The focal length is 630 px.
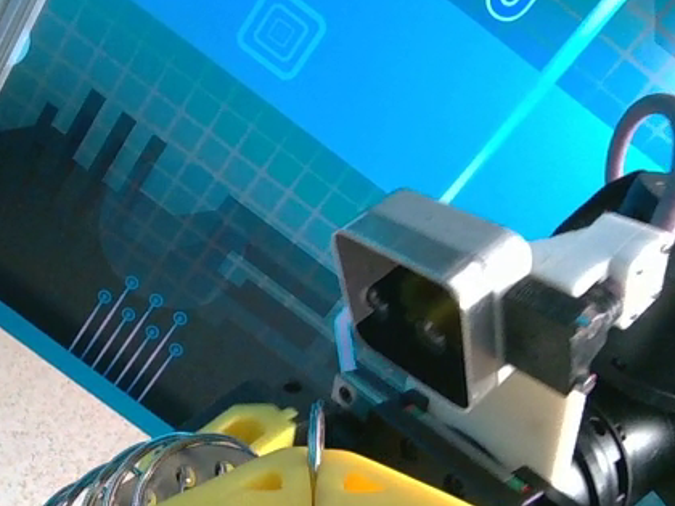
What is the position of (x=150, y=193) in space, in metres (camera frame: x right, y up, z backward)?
(-0.217, 0.069, -0.713)

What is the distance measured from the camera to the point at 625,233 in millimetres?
156

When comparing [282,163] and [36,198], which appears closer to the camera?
[282,163]

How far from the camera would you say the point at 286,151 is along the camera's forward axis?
0.678 m

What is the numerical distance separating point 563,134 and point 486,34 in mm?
125

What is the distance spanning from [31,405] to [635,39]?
725mm

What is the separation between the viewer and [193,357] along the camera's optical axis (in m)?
0.770

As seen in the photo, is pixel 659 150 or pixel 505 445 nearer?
pixel 505 445

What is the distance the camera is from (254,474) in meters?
0.081

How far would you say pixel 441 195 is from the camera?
2.196 feet

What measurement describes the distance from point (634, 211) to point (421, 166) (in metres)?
0.473

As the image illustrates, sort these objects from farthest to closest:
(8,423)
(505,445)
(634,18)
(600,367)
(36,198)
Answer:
(36,198), (8,423), (634,18), (600,367), (505,445)

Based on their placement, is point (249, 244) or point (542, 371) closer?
point (542, 371)

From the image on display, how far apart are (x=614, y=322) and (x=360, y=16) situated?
1.782ft

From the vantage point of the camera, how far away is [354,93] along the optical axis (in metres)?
0.650

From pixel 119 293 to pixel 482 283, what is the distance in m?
0.691

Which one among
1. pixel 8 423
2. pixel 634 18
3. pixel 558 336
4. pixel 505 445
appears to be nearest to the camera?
pixel 558 336

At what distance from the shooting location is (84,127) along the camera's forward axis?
0.699m

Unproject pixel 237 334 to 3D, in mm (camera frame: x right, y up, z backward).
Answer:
(-122, -99, -753)

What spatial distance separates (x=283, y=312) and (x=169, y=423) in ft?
0.747

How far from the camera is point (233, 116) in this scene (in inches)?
26.52

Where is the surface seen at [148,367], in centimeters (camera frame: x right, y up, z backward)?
(-24.0, -14.5, -78.2)

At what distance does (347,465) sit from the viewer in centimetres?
8.4
